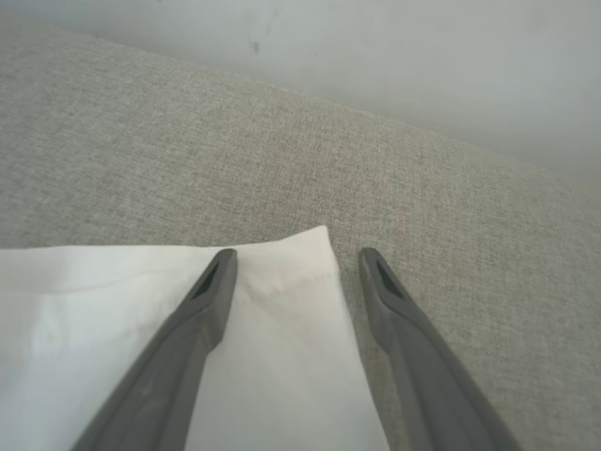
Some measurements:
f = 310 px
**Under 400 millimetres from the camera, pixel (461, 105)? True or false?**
True.

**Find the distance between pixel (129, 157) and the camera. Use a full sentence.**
The distance from the camera to pixel (129, 157) is 124 millimetres.

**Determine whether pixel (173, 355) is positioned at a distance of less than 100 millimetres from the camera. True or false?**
True.

